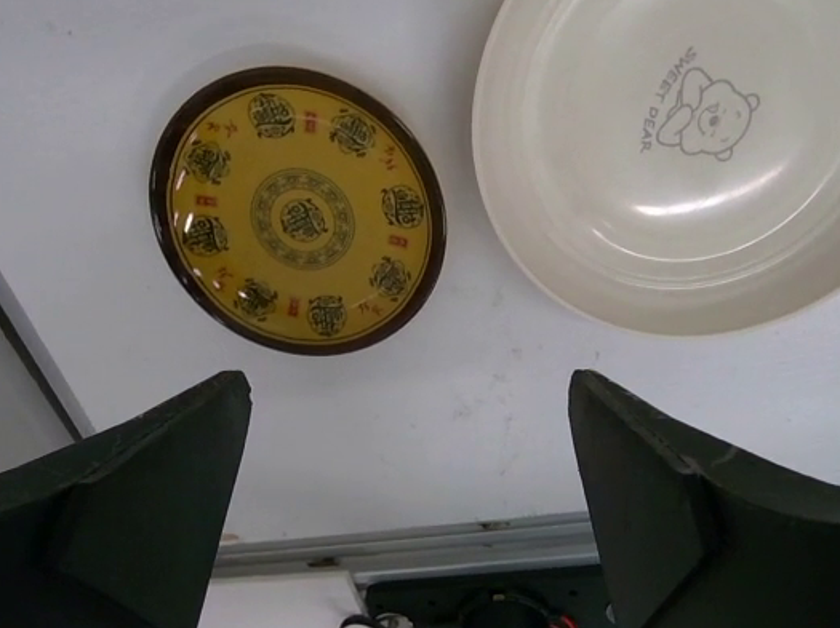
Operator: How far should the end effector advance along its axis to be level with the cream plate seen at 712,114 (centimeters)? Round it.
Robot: Around 15 cm forward.
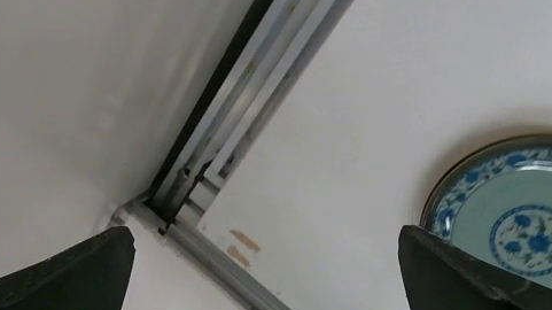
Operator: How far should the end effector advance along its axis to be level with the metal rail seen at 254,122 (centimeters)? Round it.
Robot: Around 20 cm forward.
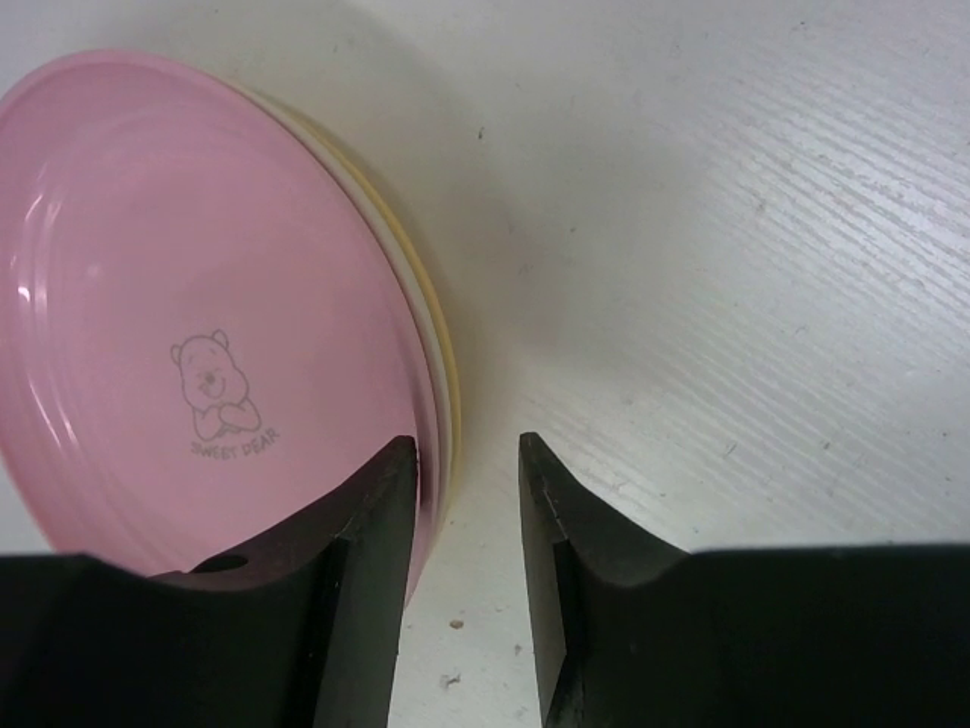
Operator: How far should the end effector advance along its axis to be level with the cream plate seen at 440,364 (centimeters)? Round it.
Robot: Around 4 cm forward.
